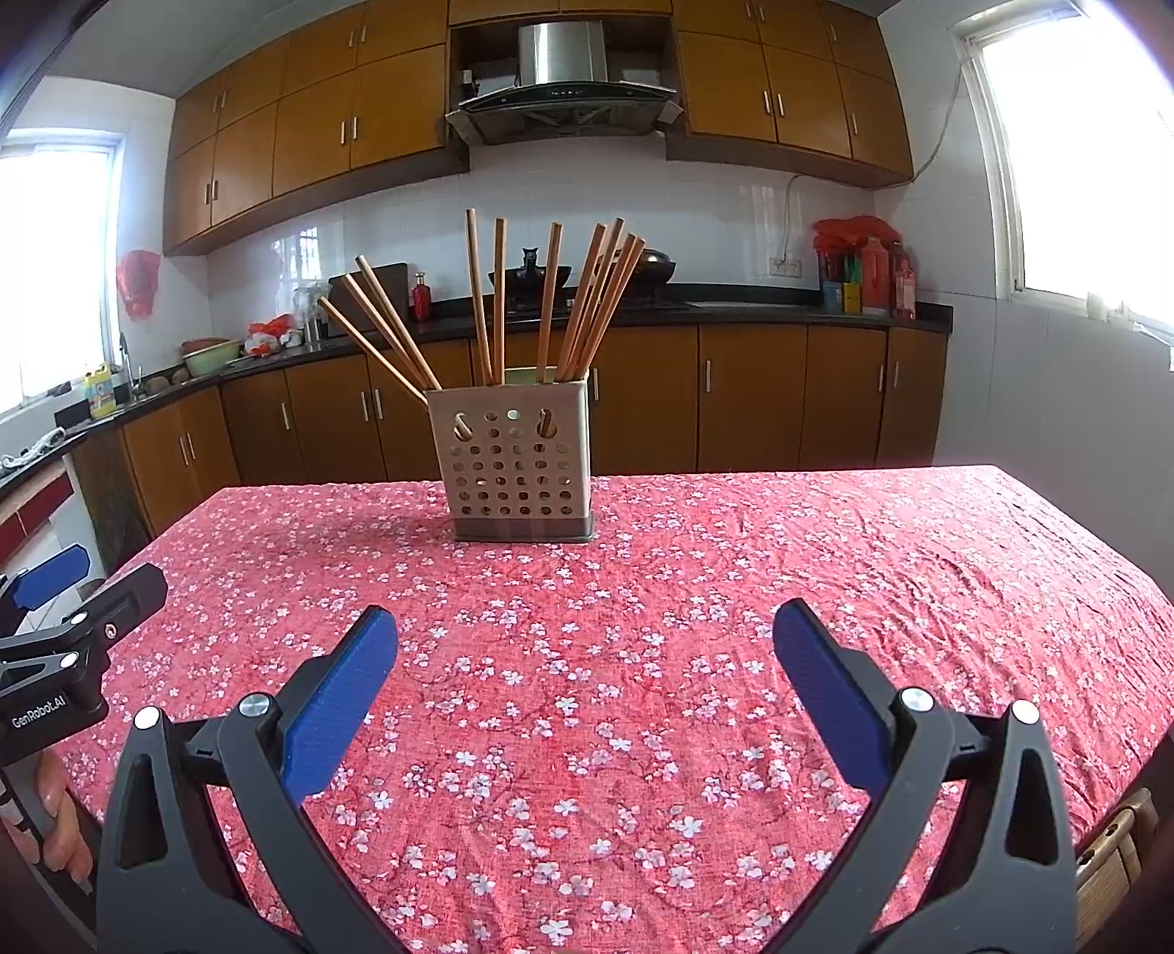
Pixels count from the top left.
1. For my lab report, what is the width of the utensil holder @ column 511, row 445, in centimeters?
12.8 centimeters
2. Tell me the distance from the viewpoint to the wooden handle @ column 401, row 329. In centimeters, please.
31.8 centimeters
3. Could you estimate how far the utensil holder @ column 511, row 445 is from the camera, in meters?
0.363 meters
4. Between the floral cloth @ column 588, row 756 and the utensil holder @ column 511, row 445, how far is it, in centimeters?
24.2 centimeters
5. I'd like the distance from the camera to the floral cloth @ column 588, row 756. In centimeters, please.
19.7 centimeters
